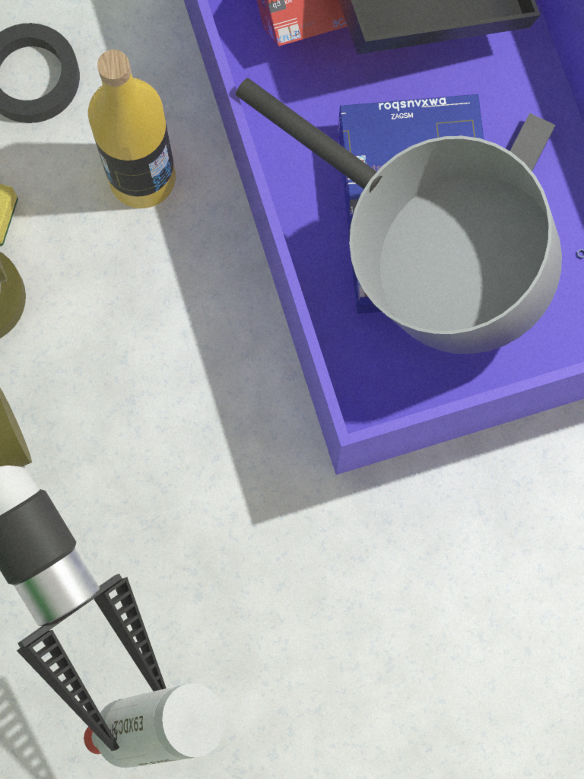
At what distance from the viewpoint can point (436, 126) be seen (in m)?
1.700

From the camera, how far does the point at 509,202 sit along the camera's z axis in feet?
5.358

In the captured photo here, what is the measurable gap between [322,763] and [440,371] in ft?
1.432

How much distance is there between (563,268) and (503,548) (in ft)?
1.045

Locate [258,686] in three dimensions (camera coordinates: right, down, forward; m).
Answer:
(-0.035, 0.311, 1.640)

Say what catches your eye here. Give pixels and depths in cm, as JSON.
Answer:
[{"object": "bottle", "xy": [160, 726], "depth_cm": 135.5}]

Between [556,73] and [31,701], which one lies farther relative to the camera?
[556,73]

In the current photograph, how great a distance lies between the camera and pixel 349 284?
173.1cm

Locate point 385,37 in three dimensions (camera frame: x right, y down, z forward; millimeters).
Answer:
(97, -363, 1615)

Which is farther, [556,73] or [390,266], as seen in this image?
[556,73]

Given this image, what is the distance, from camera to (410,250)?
165.4 centimetres

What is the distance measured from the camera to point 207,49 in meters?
1.687

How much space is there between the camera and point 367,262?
1.608m

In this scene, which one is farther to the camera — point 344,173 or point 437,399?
point 437,399

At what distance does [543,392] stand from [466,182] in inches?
9.49

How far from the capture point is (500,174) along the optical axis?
1.620m

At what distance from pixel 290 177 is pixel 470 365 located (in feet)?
0.961

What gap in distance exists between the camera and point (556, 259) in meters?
1.557
